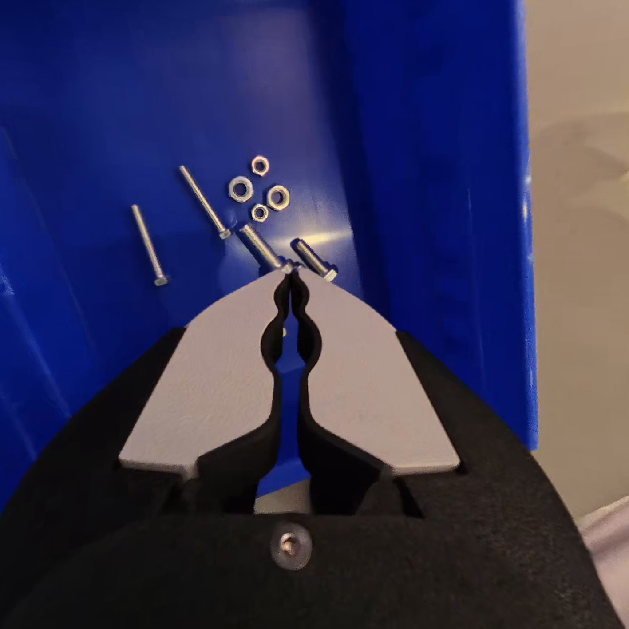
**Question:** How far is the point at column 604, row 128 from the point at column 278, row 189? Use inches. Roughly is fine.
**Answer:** I'd say 10 inches.

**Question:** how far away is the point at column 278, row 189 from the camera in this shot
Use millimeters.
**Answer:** It's roughly 200 millimeters from the lens.

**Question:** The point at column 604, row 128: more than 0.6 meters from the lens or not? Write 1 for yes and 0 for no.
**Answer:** 0

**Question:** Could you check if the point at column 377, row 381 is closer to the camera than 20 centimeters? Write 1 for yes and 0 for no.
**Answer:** 1

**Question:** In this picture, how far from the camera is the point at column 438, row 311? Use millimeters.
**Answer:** Depth: 205 millimeters.

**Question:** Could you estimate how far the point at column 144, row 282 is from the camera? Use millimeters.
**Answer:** Somewhere near 196 millimeters.

